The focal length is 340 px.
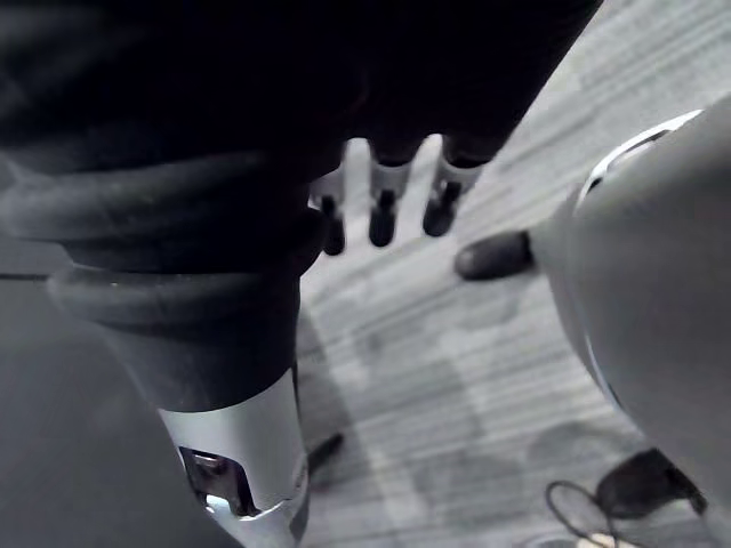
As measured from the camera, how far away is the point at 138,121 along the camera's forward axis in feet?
0.127

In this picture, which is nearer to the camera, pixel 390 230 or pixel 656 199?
pixel 656 199

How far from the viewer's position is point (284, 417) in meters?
0.074

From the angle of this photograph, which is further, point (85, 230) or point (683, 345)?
point (683, 345)

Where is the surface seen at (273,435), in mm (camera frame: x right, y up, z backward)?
(-17, -31, -73)

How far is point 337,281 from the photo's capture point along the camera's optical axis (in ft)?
2.114

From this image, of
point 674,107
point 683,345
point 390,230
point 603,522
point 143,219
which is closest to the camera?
point 143,219

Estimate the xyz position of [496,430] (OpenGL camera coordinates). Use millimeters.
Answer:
(221, -230, -549)

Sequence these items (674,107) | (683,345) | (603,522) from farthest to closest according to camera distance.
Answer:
(603,522)
(674,107)
(683,345)

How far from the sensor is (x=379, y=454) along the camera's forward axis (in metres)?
0.634

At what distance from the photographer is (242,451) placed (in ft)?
0.225

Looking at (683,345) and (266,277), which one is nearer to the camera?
(266,277)

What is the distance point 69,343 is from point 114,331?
14.23 inches

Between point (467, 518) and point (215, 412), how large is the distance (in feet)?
2.177

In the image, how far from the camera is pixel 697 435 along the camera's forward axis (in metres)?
0.100

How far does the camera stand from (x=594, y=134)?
0.470 m

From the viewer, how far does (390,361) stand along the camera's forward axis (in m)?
0.614

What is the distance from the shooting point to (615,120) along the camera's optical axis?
0.460 meters

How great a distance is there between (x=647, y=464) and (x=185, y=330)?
2.003 ft

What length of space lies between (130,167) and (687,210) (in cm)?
12.7

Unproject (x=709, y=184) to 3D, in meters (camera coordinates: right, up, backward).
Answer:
(0.088, 0.025, -0.086)

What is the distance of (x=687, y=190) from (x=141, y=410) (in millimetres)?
433

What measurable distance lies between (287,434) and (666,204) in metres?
0.121
